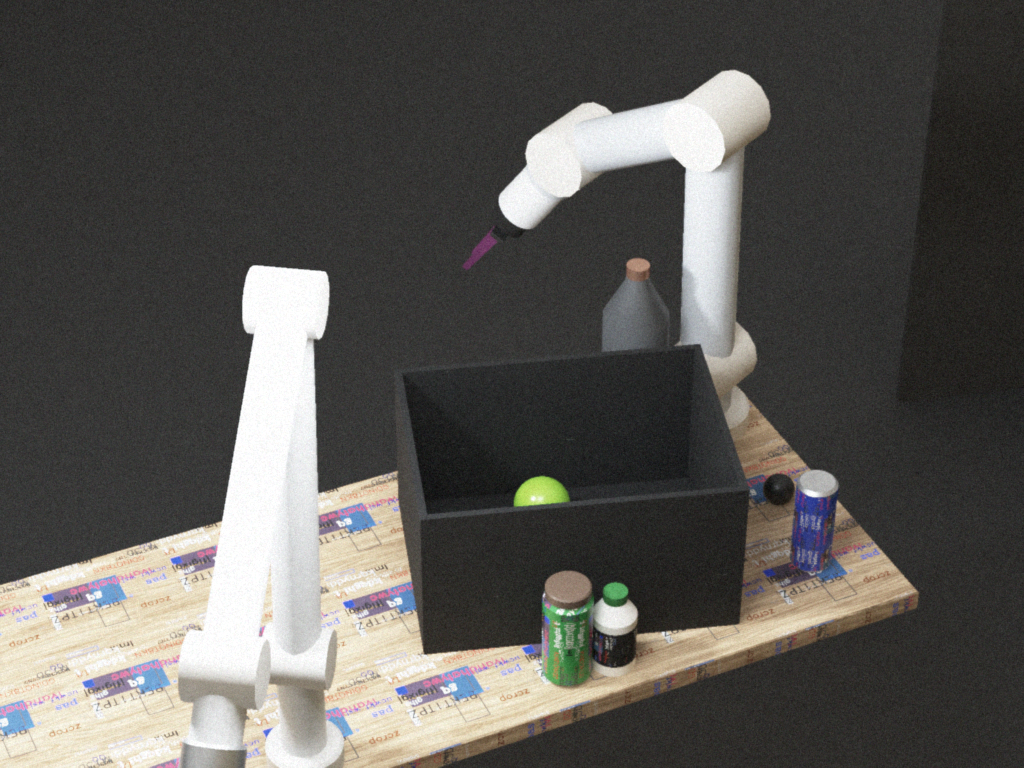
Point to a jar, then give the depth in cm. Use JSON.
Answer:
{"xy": [567, 628], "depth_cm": 302.6}

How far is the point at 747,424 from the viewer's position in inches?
137.22

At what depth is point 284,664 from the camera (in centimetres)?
285.2

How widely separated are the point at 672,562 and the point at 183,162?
261.4 cm

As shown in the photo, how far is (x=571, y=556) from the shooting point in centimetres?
307.2

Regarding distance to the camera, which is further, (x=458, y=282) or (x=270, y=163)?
(x=270, y=163)

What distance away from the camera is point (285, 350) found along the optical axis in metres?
2.589

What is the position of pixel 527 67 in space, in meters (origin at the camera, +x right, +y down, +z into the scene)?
(0.035, -0.724, 5.776)

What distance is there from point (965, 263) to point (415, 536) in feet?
5.989

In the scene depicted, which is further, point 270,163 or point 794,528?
point 270,163

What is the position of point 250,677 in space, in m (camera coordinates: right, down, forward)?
(-0.252, 0.282, 2.431)

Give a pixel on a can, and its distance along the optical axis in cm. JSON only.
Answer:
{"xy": [813, 520], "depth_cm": 320.2}

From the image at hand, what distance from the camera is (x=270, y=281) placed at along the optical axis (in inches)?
102.84

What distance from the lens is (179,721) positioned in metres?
3.043

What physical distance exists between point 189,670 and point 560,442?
0.996m

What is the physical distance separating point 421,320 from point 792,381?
74.3 cm

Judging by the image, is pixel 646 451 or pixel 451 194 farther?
pixel 451 194

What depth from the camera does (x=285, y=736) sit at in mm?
2939

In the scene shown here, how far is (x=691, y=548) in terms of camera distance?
10.143 feet
